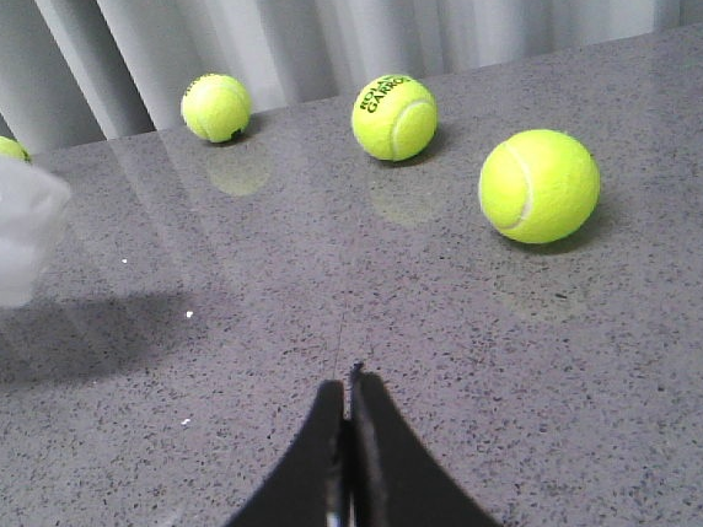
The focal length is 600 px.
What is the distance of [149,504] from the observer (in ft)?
0.934

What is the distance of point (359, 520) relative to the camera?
9.5 centimetres

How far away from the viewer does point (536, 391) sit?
284mm

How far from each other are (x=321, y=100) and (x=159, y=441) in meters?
0.419

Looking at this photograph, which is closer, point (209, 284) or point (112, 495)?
point (112, 495)

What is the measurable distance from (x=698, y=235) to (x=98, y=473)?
1.126 feet

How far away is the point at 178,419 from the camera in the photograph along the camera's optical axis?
0.322 m

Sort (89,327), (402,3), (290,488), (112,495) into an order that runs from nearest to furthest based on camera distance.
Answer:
(290,488) → (112,495) → (89,327) → (402,3)

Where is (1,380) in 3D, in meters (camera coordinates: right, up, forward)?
(-0.223, -0.074, 0.386)

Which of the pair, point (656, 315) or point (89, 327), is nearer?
point (656, 315)

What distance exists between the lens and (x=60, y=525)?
0.287m

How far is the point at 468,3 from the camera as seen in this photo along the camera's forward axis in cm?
58.8

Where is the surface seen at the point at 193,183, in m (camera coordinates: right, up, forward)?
(-0.144, 0.073, 0.550)

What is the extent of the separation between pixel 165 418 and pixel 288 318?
8.9cm

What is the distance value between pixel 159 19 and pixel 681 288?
1.849 ft

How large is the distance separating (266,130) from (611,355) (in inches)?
16.44

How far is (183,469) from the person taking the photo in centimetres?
29.6

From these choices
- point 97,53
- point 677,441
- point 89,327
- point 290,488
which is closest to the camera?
point 290,488

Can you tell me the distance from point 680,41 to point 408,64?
24.7 centimetres

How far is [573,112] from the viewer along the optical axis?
1.590 feet

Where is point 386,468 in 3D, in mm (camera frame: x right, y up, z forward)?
(5, -27, 81)

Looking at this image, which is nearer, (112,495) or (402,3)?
(112,495)

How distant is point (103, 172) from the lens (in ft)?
2.043
